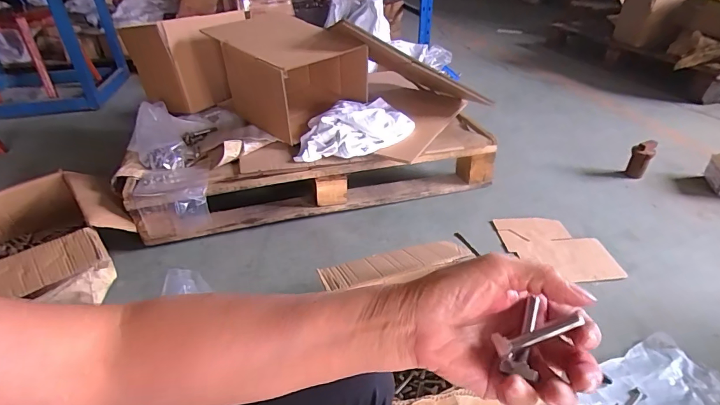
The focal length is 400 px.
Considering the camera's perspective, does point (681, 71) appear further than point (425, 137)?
Yes

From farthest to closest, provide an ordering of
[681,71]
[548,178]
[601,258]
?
[681,71], [548,178], [601,258]

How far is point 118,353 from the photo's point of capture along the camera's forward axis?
27.0cm

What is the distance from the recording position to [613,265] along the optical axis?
1.000 m

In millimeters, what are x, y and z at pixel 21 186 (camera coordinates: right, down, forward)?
(-943, -45, 1118)

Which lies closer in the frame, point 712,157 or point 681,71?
point 712,157

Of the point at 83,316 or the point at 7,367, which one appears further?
the point at 83,316

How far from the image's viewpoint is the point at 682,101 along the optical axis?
6.710 feet

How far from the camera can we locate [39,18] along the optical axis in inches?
76.59

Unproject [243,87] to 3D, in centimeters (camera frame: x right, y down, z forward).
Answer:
(-36.8, -36.2, 125.9)

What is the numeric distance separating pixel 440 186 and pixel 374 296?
112.4 centimetres

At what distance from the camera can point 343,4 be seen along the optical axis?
255.1 centimetres

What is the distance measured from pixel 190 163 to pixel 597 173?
1362mm

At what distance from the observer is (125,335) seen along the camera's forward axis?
0.275 metres

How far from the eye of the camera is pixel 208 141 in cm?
126.1

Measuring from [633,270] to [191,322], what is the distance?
108.4 centimetres

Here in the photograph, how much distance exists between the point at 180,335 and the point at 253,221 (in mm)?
933

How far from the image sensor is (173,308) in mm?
285

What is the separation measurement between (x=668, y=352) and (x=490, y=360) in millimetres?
805

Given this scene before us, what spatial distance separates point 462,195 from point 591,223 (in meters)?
0.399

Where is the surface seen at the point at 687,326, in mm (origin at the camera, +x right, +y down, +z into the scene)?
(710, 270, 869)

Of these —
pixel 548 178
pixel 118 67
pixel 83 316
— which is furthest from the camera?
pixel 118 67

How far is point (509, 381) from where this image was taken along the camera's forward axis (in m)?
0.205
